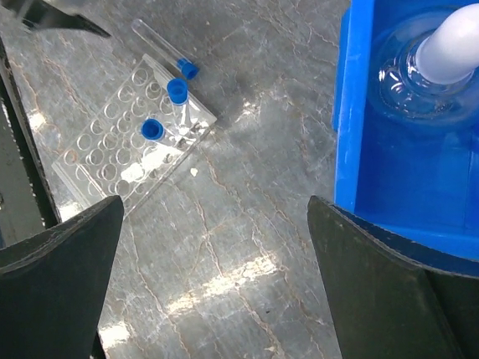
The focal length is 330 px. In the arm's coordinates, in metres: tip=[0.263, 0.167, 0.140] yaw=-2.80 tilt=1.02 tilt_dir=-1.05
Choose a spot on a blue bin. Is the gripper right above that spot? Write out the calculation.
Blue bin: at (416, 185)
Spot straight below the gripper: (257, 205)
Error right in the image ≈ 0.119 m
Error up in the image ≈ 0.014 m
Image right, in the arm's axes = (cos(yaw), sin(yaw)) = (cos(-2.80), sin(-2.80)) = (-0.942, -0.335)
Image up, in the arm's axes = (-sin(yaw), cos(yaw)) = (0.335, -0.942)
Move = error right · image right + error up · image up = 0.119 · (-0.942, -0.335) + 0.014 · (0.335, -0.942) = (-0.107, -0.053) m
Target = tip + move = (0.263, 0.167) + (-0.107, -0.053) = (0.156, 0.114) m
Length of the move = √((-0.107)² + (-0.053)²) = 0.119 m
Lined up (within 0.02 m)? 0.119 ≥ 0.02, so no
